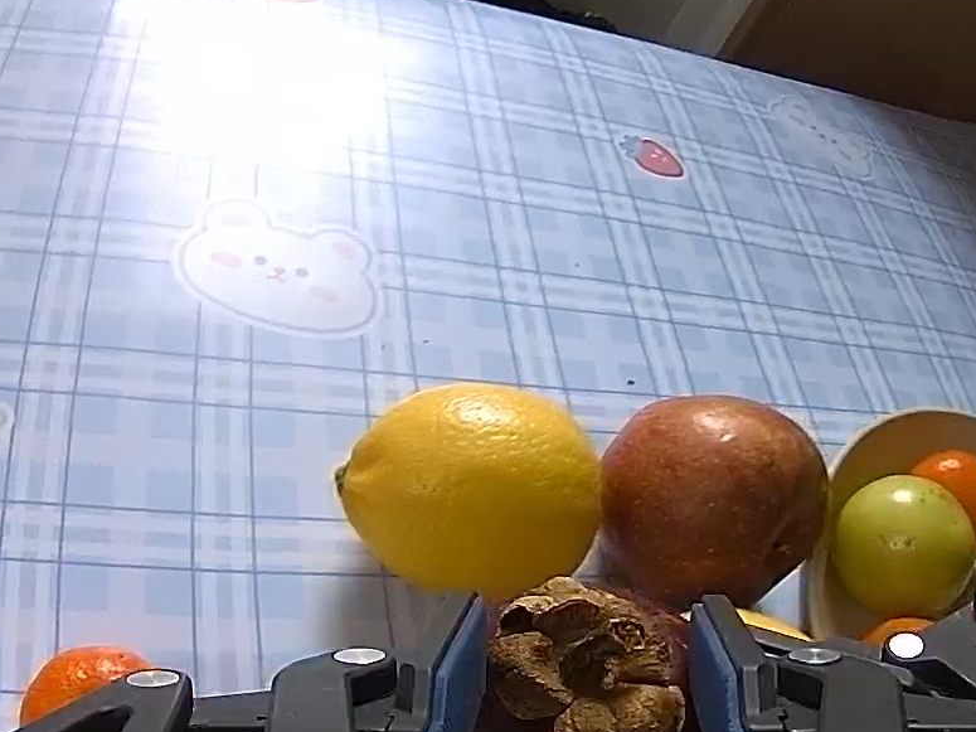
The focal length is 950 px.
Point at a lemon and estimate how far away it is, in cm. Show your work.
Position in the image: (471, 485)
Edges: (341, 465), (600, 511)
Size in the image = sqrt((600 - 341)**2 + (511 - 465)**2) = 263 px
Actual size ~ 6.4 cm
Distance from the camera = focal length * actual size / size in the image = 950 * 6.4 / 263 = 23.1 cm
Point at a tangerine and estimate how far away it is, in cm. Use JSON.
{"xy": [962, 489], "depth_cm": 31.0}
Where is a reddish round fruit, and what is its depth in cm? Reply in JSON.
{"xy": [713, 503], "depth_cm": 23.4}
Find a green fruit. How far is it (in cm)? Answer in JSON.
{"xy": [901, 539], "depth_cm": 27.6}
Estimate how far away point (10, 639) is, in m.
0.191
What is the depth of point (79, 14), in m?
0.321
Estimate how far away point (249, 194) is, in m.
0.304
